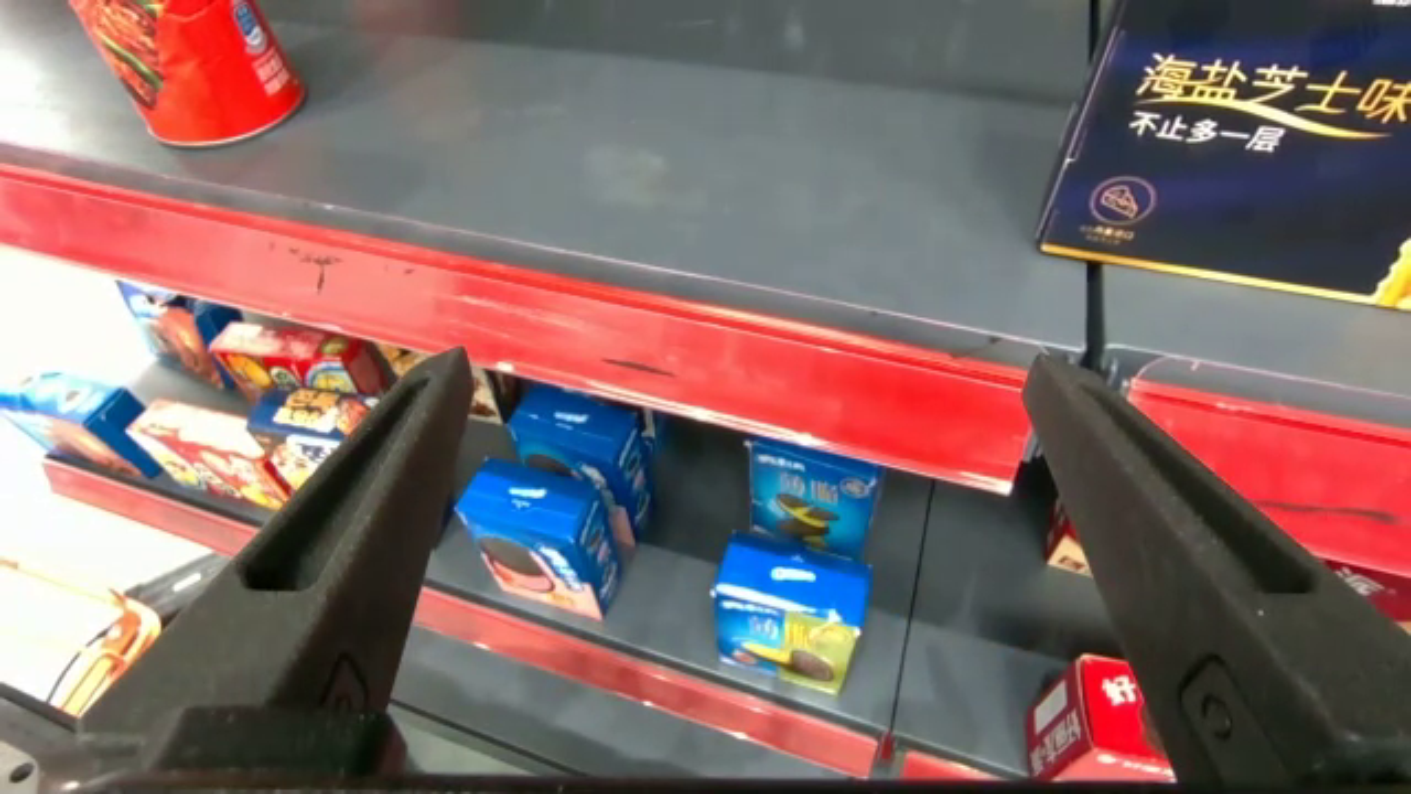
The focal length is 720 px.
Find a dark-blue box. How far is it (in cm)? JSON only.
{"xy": [790, 592], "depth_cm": 49.4}
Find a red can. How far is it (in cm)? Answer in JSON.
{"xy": [192, 54], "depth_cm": 29.3}
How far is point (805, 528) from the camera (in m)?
0.571
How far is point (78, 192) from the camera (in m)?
0.308
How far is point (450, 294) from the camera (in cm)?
28.2
